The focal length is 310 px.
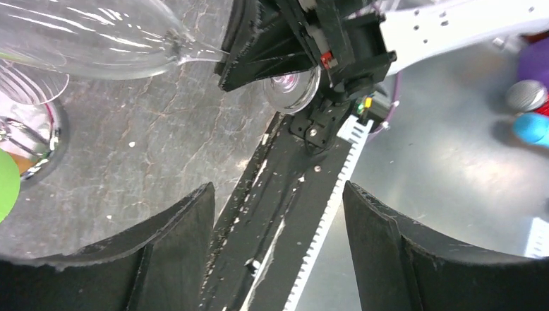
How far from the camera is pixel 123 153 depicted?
41.3 centimetres

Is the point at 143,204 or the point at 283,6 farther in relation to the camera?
the point at 143,204

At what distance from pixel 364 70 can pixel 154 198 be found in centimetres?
31.1

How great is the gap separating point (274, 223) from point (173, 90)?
23.7cm

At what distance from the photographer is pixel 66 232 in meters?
0.387

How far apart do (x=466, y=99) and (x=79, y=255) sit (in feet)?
1.982

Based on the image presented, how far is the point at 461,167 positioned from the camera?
1.640 ft

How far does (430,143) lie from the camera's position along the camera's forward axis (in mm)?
496

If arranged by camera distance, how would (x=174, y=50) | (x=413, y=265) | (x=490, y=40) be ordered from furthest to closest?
(x=490, y=40) → (x=174, y=50) → (x=413, y=265)

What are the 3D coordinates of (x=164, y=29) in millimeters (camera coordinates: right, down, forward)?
(-68, -78, 190)

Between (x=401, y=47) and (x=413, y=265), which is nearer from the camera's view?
(x=413, y=265)

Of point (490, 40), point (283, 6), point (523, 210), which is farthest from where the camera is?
point (490, 40)

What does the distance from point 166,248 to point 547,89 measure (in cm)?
68.8

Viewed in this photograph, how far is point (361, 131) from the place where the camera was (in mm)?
479

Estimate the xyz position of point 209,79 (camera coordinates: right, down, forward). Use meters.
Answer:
(-0.094, -0.111, 0.450)

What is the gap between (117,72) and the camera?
17.9 cm

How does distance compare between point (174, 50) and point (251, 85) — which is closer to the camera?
point (174, 50)

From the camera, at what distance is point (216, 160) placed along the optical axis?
0.434m

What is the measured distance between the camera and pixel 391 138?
0.485 metres

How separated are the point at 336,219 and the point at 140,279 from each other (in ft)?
1.320

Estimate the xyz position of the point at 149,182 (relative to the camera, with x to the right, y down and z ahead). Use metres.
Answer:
(-0.167, 0.035, 0.414)

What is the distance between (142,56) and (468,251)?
18.6 centimetres

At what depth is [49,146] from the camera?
1.293ft
